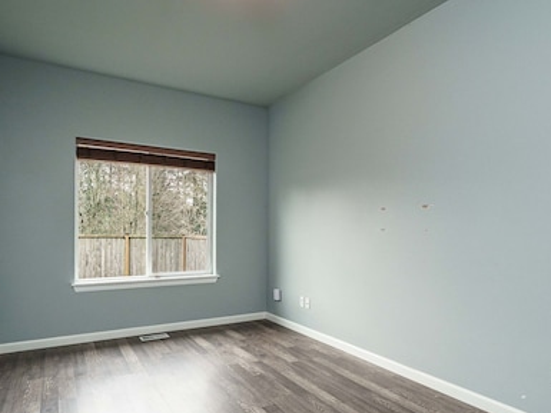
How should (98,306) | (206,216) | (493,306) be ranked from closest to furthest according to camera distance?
(493,306) < (98,306) < (206,216)

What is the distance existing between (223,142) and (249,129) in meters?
0.41

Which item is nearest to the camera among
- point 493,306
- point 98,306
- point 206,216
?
point 493,306

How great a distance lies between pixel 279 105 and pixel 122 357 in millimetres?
3288

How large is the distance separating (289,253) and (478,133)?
2451 millimetres

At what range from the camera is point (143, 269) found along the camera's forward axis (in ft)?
13.7

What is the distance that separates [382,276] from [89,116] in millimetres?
3252

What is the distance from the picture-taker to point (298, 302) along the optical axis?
4215mm

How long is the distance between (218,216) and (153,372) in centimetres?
205

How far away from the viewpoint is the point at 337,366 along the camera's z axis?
309cm

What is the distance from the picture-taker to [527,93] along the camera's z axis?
2291 mm

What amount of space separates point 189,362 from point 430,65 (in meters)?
3.04

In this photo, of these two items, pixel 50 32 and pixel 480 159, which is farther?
pixel 50 32

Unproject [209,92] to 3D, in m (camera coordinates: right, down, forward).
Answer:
(-0.76, -1.30, 4.46)

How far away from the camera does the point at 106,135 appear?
13.0ft

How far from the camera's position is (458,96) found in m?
2.66

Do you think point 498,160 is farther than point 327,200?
No

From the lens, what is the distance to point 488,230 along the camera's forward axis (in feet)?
7.95

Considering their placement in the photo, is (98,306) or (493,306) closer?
(493,306)

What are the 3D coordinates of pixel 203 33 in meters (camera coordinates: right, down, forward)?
(-0.58, -1.40, 3.20)

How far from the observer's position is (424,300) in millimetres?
2781

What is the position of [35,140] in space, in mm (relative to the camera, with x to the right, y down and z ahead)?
(-2280, -612, 3644)

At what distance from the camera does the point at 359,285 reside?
338cm
